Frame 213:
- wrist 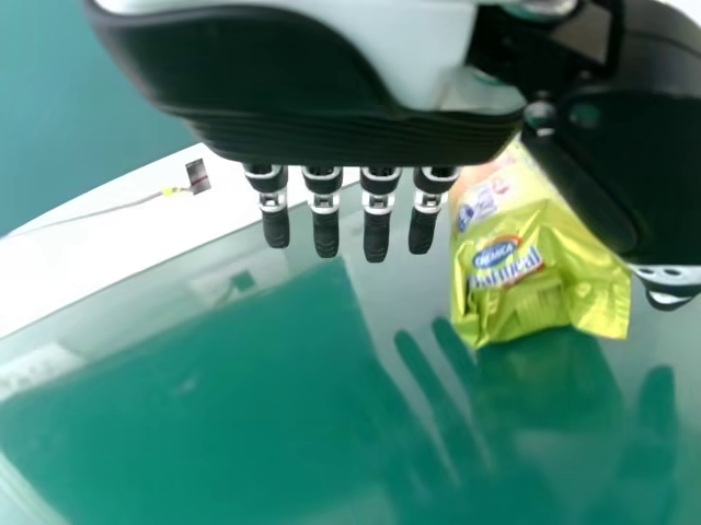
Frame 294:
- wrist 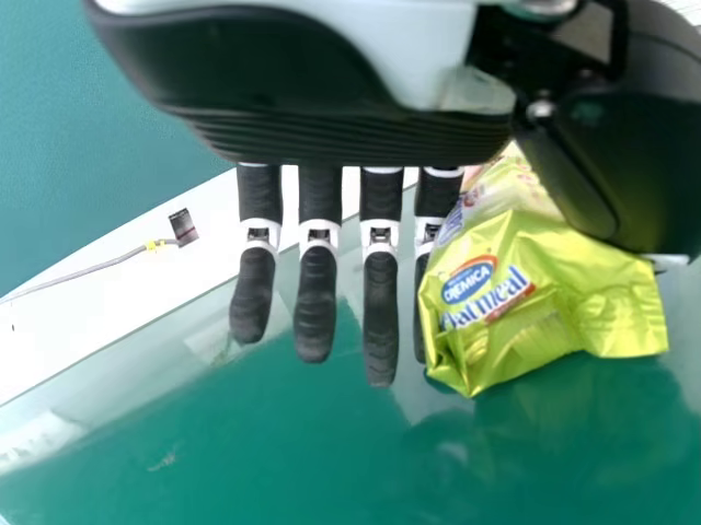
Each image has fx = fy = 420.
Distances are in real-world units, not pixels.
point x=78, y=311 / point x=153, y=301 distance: 7.4cm
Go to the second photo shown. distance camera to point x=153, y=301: 33.7cm
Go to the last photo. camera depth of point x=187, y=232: 35.7cm
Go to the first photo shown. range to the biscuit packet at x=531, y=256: 12.7cm
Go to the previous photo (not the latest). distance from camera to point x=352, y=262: 24.6cm
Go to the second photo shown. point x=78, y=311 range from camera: 32.3cm
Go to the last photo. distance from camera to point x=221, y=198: 37.8cm
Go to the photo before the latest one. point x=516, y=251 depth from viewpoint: 13.0cm
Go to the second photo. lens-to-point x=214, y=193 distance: 38.0cm
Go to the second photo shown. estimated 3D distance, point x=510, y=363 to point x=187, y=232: 31.2cm
